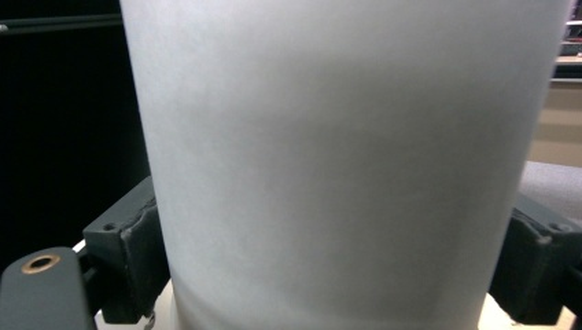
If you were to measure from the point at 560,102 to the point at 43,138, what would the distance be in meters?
1.89

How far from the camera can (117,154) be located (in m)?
1.19

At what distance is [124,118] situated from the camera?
119.9cm

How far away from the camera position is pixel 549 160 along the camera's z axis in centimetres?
125.5

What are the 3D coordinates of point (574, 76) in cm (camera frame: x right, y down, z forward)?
(79.6, -24.7, 83.2)

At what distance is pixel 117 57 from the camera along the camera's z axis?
1138 mm

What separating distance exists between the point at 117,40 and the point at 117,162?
0.47 metres

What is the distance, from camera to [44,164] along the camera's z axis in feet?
3.20

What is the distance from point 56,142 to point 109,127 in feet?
0.61

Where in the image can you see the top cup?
[343,158]

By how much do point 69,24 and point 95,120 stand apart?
32.4cm

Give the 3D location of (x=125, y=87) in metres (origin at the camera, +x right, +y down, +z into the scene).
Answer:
(-0.657, -0.308, 1.184)

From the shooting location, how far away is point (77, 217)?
1079 millimetres

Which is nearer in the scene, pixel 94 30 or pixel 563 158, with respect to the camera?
pixel 94 30

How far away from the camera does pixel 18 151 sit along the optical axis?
91.4 centimetres

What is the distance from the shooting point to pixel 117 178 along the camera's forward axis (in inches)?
47.23

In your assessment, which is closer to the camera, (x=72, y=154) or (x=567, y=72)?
(x=567, y=72)

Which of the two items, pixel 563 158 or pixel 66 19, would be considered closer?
pixel 66 19
